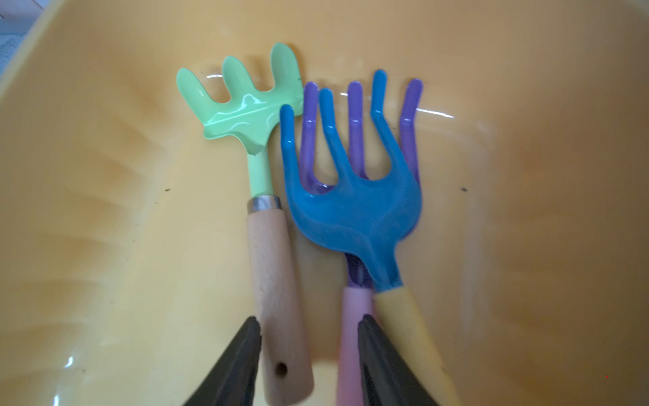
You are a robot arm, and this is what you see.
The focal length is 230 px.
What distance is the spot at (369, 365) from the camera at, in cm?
8.1 centimetres
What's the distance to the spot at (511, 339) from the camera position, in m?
0.106 metres
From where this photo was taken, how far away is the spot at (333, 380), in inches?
4.5 inches
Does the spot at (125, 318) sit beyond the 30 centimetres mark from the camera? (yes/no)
No
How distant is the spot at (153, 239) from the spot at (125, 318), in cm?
4.2 centimetres
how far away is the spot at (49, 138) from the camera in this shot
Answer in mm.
98 millimetres
